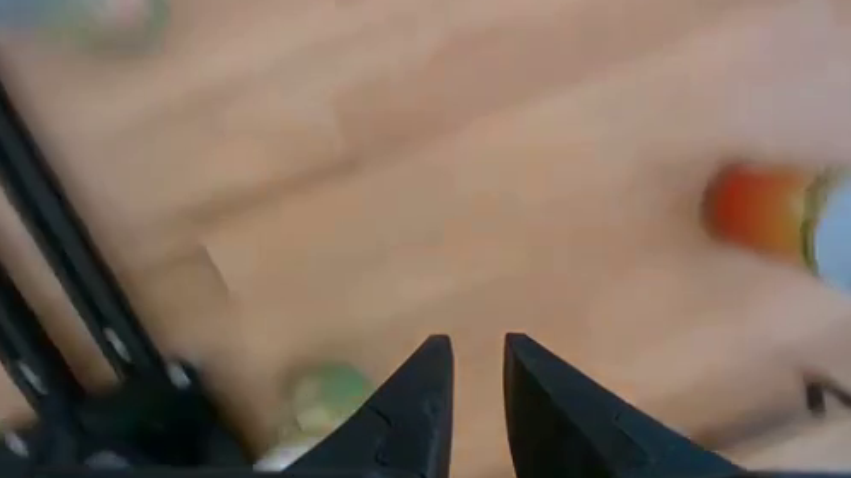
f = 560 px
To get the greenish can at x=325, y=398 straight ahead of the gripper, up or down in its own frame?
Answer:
down
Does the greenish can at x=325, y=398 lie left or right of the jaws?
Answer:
left
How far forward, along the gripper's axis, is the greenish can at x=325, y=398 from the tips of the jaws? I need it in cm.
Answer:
20.2 centimeters
